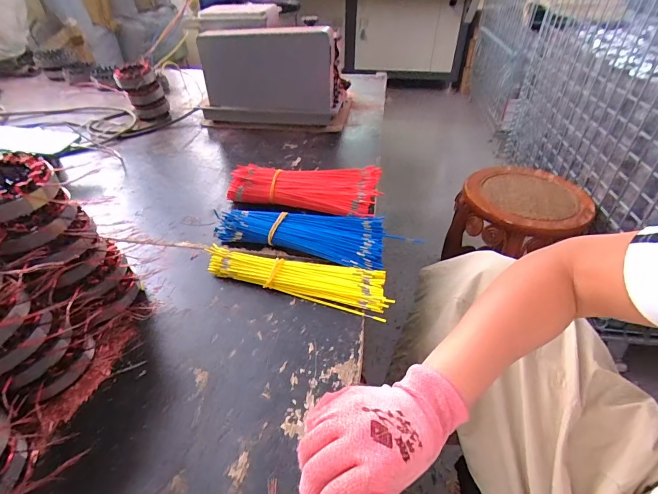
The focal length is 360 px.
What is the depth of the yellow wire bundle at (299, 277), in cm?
48.3
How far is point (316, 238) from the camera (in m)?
0.520
